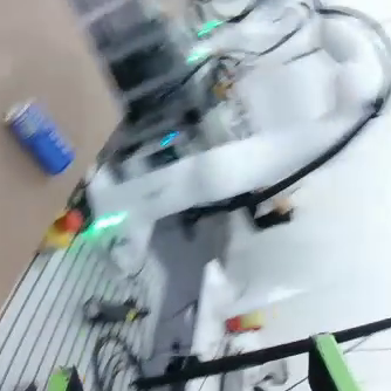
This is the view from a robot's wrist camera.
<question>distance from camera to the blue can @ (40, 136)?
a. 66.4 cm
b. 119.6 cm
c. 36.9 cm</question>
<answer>a</answer>
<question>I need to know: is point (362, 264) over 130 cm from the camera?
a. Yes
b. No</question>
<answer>a</answer>
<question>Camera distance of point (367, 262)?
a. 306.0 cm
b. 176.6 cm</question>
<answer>a</answer>
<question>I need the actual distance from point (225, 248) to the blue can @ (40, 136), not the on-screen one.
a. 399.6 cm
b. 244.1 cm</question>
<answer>a</answer>
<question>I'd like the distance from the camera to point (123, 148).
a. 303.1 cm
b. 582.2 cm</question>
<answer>a</answer>
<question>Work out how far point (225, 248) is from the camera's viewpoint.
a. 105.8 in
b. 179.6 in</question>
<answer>b</answer>
